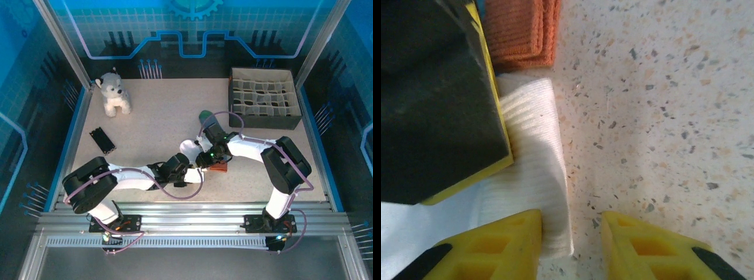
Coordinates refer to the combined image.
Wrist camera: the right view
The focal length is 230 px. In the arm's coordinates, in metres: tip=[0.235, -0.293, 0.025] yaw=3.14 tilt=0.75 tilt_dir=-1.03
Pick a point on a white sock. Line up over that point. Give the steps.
White sock: at (538, 175)
Going straight down, the gripper lands at: (584, 217)
Offset right in the picture ≈ -0.015 m
Offset up in the picture ≈ 0.020 m
Picture right, in the arm's axes = (cos(yaw), sin(yaw)) = (cos(3.14), sin(3.14)) = (-1.000, 0.002)
Picture up, in the arm's axes = (-sin(yaw), cos(yaw)) = (-0.002, -1.000)
Move = offset right × picture right + offset up × picture up = -0.015 × (-1.000, 0.002) + 0.020 × (-0.002, -1.000) = (0.015, -0.020) m
New position = tip + move = (0.235, -0.293) + (0.015, -0.020) = (0.250, -0.313) m
Length of the move = √(0.015² + (-0.020)²) = 0.025 m
Lined up before the move (within 0.02 m)? 0.025 ≥ 0.02, so no
